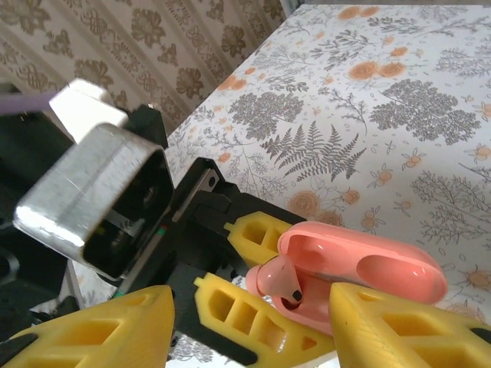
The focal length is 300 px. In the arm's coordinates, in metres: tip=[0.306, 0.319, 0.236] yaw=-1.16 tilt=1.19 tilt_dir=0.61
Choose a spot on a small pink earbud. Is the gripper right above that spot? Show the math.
Small pink earbud: at (273, 279)
Going straight down, the gripper lands at: (290, 324)
Offset right in the image ≈ 0.000 m
Offset up in the image ≈ 0.013 m
Image right, in the arm's axes = (cos(yaw), sin(yaw)) = (cos(-1.16), sin(-1.16)) = (0.399, -0.917)
Image up, in the arm's axes = (-sin(yaw), cos(yaw)) = (0.917, 0.399)
Move = offset right * image right + offset up * image up = 0.000 * (0.399, -0.917) + 0.013 * (0.917, 0.399) = (0.012, 0.005) m
New position = tip + move = (0.306, 0.319) + (0.012, 0.005) = (0.318, 0.324) m
Distance to move = sqrt(0.012^2 + 0.005^2) = 0.013 m
Lined up (within 0.02 m)? 0.013 < 0.02, so yes
